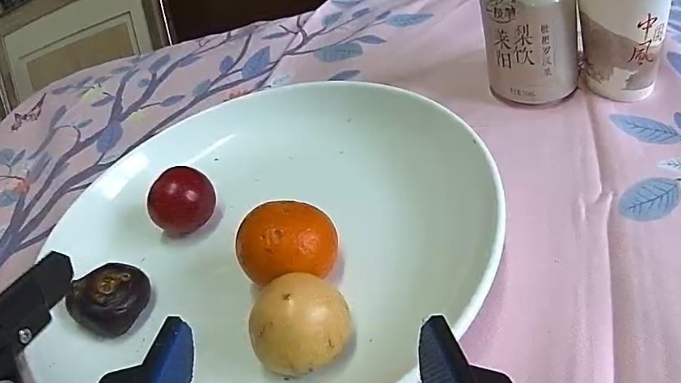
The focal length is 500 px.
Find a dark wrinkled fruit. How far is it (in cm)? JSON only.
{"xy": [109, 299], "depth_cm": 23.7}
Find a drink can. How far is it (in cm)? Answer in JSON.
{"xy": [530, 30], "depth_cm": 27.1}
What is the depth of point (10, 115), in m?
0.616
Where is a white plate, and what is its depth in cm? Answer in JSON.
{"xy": [435, 151], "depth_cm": 26.4}
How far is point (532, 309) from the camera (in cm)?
19.8
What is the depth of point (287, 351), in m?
0.184
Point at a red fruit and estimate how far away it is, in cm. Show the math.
Position in the image: (182, 200)
Opposite edges: (157, 226), (206, 177)
Span in the image = √((206 − 157)² + (226 − 177)²) = 69 px
Real span ≈ 4.1 cm
Depth = focal length × real span ÷ span in the image = 500 × 4.1 ÷ 69 = 29.7 cm
